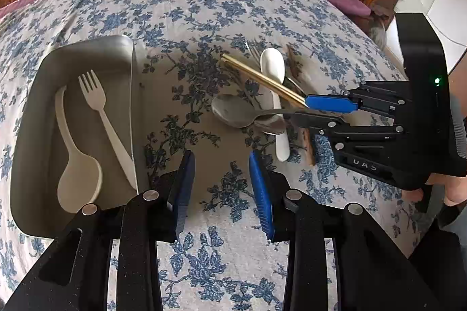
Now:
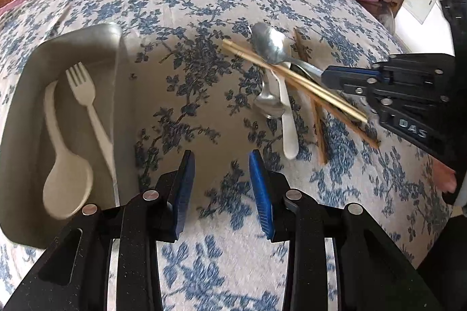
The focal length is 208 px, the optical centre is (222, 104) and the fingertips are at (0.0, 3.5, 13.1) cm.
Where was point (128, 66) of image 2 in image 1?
[137, 76]
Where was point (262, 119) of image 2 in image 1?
[257, 126]
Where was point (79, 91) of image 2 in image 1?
[91, 97]
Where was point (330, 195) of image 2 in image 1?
[317, 193]
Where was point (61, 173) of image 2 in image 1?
[73, 172]
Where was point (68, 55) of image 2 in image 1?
[78, 63]
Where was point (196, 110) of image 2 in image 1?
[199, 117]
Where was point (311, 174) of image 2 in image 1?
[300, 174]
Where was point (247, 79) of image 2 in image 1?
[244, 91]
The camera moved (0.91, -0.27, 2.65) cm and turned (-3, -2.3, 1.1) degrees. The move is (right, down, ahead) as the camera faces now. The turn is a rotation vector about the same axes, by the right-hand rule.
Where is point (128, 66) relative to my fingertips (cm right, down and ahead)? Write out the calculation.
Same point in image 1: (137, 76)
Lens distortion: too large to triangulate
Depth by eye ≈ 20.5 cm
Right of the camera ≈ -10.1 cm
Down from the camera ≈ -4.1 cm
Offset = (right, down, depth) − fingertips = (-10.1, -4.1, 20.5) − (0.0, 3.5, 13.1) = (-10.1, -7.6, 7.4) cm
If I closed now, would that point be between the fingertips? no
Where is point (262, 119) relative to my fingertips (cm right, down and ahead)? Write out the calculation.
Same point in image 1: (257, 126)
Lens distortion: small
With the camera's turn undone = (257, 126) rotated by (3, 2.3, -1.1) degrees = (266, 114)
Parallax in y = 114 − 119 = -5 px, too small to triangulate
Depth by eye ≈ 19.7 cm
Right of the camera = (x − centre x) × depth ÷ focal length = (262 − 222) × 19.7 ÷ 208 = 3.8 cm
Down from the camera = (y − centre y) × depth ÷ focal length = (119 − 104) × 19.7 ÷ 208 = 1.4 cm
Offset = (right, down, depth) − fingertips = (3.8, 1.4, 19.7) − (0.0, 3.5, 13.1) = (3.8, -2.1, 6.6) cm
If I closed now, would that point be between the fingertips? no
